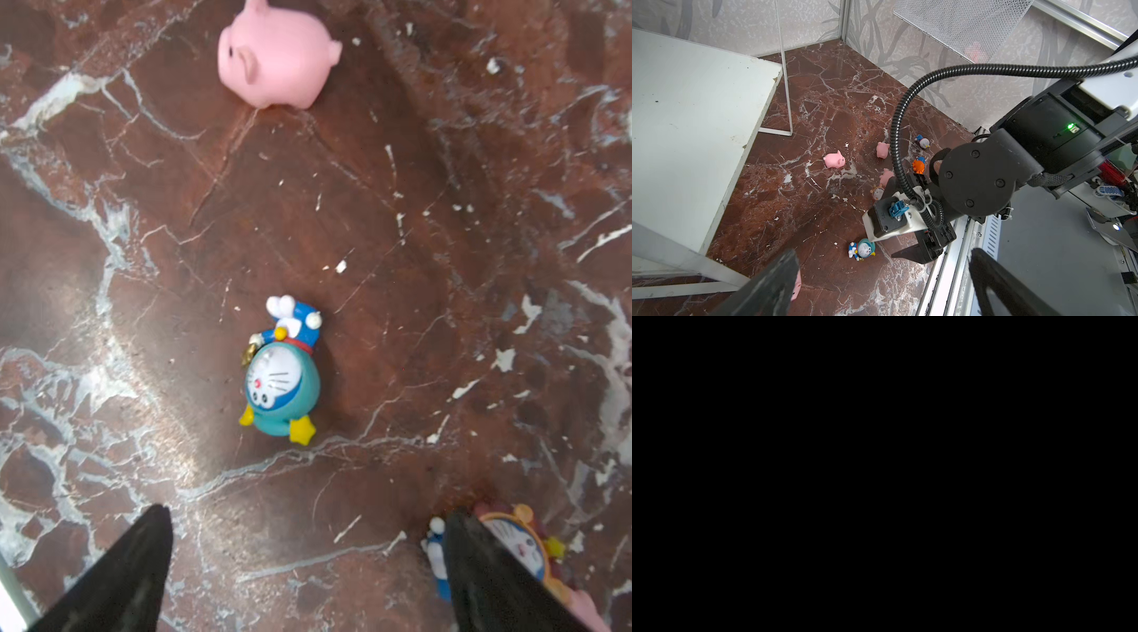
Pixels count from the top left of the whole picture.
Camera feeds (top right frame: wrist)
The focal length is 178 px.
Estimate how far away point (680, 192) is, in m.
0.165
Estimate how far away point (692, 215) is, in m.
0.158
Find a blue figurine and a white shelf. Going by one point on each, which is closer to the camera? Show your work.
Blue figurine: at (861, 249), depth ≈ 31.5 cm
White shelf: at (686, 110), depth ≈ 21.1 cm
Compare the depths: 21.1 < 31.5
Closer to the camera: white shelf
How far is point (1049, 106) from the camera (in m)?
0.173
